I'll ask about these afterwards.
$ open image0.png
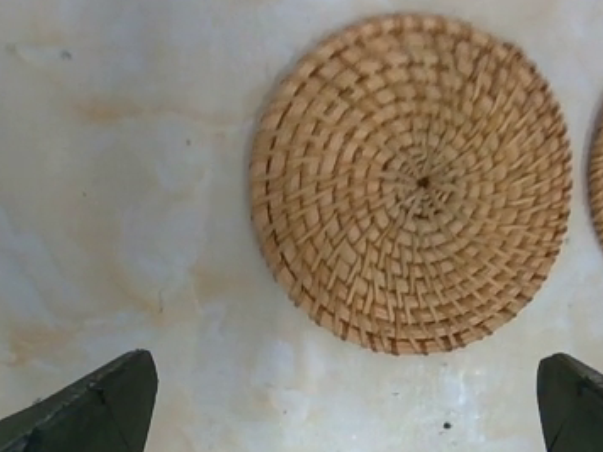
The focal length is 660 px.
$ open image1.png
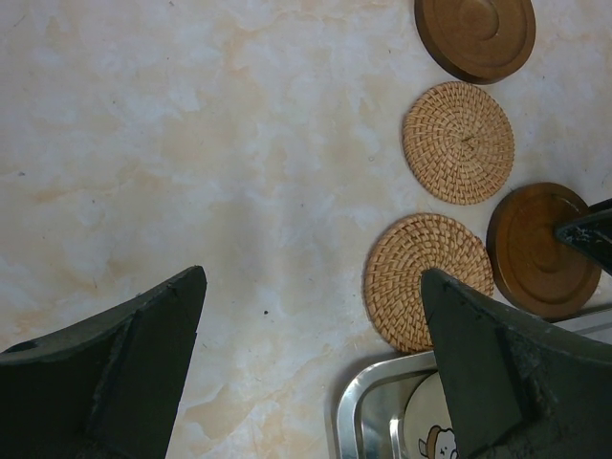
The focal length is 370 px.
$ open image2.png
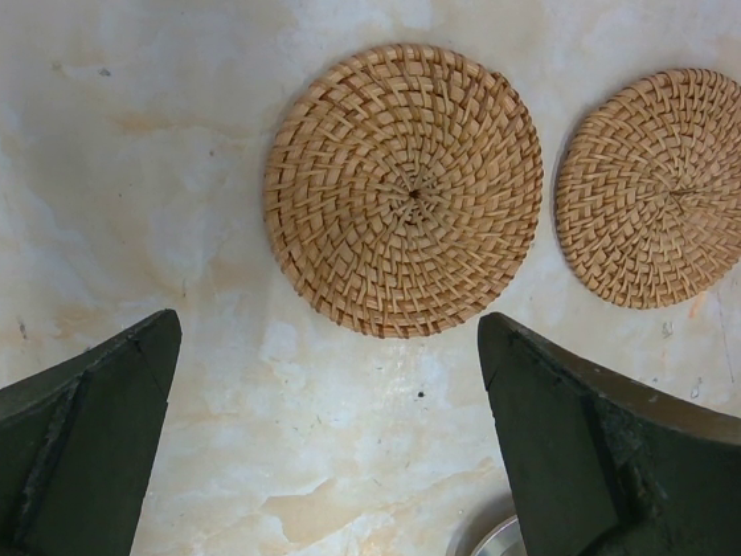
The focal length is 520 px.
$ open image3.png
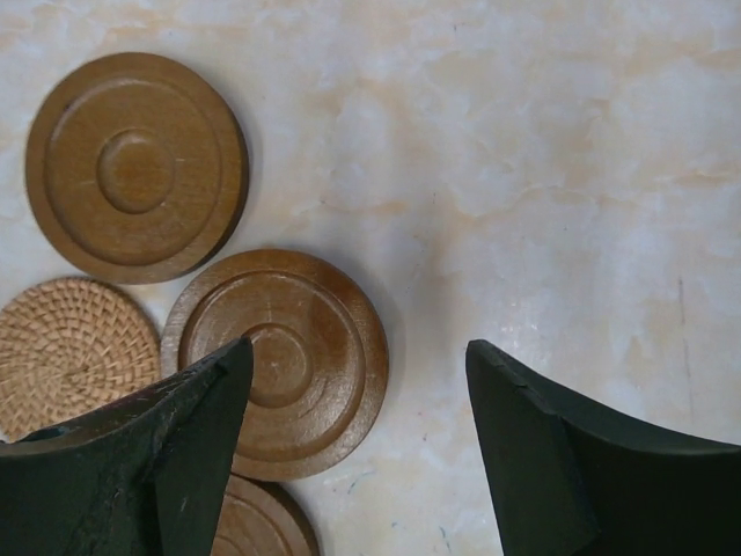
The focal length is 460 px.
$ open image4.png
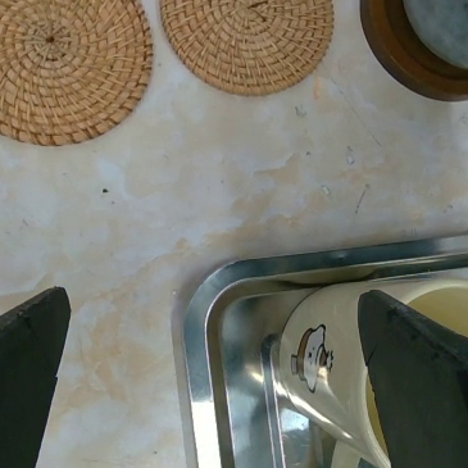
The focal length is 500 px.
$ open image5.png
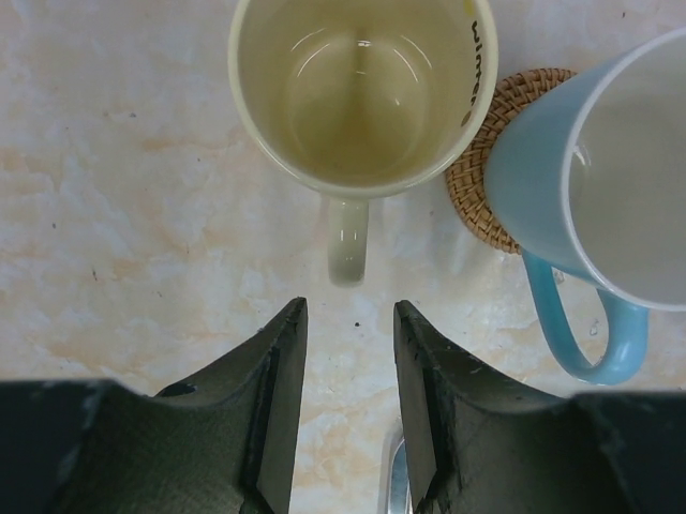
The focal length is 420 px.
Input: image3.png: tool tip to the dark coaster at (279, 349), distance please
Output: Roughly 7.6 cm.
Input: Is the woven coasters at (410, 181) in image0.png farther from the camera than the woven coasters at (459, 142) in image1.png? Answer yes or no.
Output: No.
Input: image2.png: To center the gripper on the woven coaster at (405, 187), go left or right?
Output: Right.
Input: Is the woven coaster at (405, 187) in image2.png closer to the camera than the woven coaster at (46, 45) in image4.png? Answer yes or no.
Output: Yes.
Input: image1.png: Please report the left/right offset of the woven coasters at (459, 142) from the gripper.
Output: 11.3 cm right.
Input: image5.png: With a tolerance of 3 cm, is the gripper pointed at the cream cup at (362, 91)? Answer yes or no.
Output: Yes.
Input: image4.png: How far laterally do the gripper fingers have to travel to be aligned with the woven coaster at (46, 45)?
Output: 8.8 cm left.
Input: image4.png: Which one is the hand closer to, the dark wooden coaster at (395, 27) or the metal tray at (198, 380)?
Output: The metal tray.
